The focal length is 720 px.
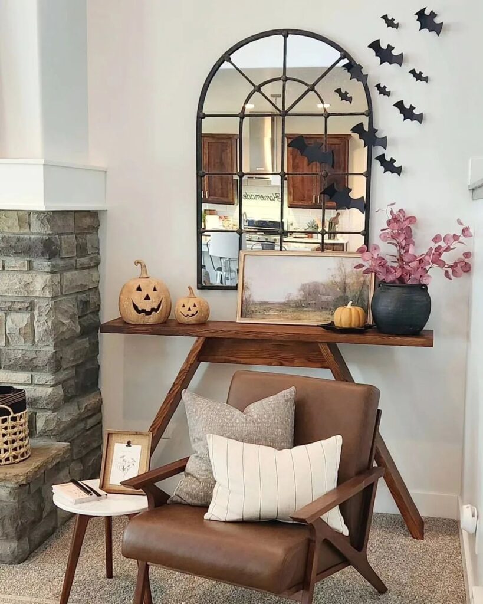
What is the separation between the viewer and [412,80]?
3143 mm

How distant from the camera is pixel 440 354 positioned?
3262mm

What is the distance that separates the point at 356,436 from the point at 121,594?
3.42 feet

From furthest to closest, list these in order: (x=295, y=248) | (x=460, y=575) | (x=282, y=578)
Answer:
(x=295, y=248)
(x=460, y=575)
(x=282, y=578)

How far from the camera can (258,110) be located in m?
3.27

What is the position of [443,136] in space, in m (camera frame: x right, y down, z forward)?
(0.88, -0.72, 3.14)

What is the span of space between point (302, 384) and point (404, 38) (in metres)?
1.59

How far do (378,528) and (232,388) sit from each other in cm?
106

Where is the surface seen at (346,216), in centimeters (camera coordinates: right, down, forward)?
(47, -39, 326)

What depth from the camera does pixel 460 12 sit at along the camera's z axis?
3.07 meters

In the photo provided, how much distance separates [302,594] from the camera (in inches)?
84.8

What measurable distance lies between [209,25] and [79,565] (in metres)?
2.39

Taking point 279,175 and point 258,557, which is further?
point 279,175

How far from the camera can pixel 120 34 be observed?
336 centimetres

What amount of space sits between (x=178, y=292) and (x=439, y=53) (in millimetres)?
1583

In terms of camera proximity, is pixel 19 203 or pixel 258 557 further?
pixel 19 203

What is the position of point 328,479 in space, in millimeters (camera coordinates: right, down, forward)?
(285, 582, 2369)

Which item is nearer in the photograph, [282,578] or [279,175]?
[282,578]

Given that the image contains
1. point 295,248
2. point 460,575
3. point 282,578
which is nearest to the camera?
point 282,578

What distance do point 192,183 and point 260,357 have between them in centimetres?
87

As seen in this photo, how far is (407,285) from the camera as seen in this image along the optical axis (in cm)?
300

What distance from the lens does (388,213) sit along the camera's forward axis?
324cm

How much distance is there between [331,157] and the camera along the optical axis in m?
3.23
